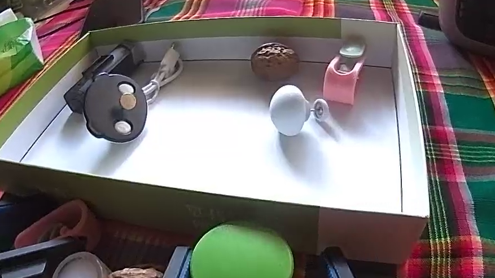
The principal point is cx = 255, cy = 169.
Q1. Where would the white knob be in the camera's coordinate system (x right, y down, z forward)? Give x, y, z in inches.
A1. (0.7, -1.2, 6.7)

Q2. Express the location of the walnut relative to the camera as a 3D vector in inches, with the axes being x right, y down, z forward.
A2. (0.5, -2.5, 7.9)

